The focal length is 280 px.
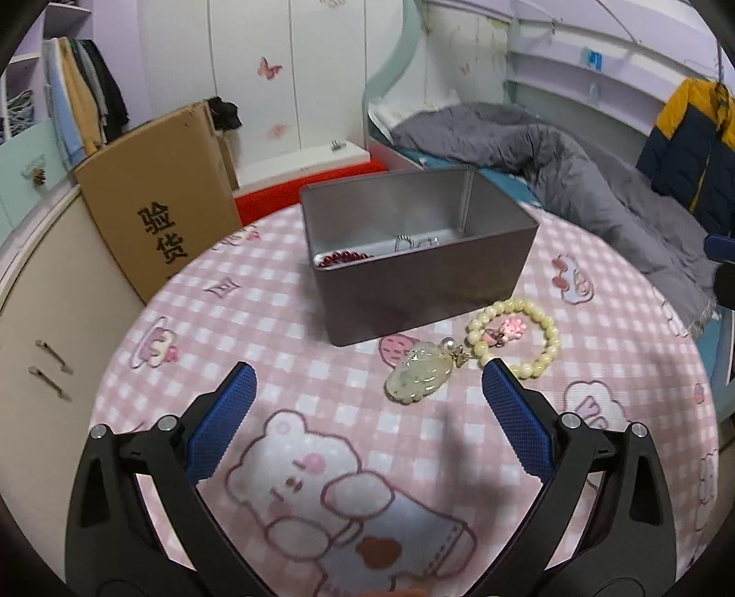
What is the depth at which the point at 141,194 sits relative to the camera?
0.581 meters

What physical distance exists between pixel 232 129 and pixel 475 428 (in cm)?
133.4

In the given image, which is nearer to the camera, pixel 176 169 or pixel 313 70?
pixel 176 169

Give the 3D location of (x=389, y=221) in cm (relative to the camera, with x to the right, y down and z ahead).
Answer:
(1.7, -5.2, 23.4)

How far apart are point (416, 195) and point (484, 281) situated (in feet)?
0.304

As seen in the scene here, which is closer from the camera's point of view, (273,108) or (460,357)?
(460,357)

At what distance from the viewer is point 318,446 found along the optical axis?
0.133 meters

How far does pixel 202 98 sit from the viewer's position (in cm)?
96.6

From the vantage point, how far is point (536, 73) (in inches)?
49.52

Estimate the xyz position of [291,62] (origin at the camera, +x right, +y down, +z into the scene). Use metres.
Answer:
(-0.386, -1.085, 1.041)

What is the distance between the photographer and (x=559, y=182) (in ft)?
2.376

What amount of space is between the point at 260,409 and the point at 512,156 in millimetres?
1177

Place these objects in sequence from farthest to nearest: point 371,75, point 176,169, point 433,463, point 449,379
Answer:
1. point 371,75
2. point 176,169
3. point 449,379
4. point 433,463

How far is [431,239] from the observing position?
0.250 meters

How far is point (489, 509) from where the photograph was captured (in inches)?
3.96

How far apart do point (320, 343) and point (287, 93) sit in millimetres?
1440

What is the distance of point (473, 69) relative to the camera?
1.383 metres

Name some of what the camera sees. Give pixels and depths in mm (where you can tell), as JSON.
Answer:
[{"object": "red bead bracelet", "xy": [342, 257]}, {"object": "pale green jade pendant", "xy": [418, 378], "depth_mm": 152}, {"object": "pink charm", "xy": [512, 329], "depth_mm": 175}, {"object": "round pink checked table", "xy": [294, 331], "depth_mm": 188}, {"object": "grey metal box", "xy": [432, 294], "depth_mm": 166}]
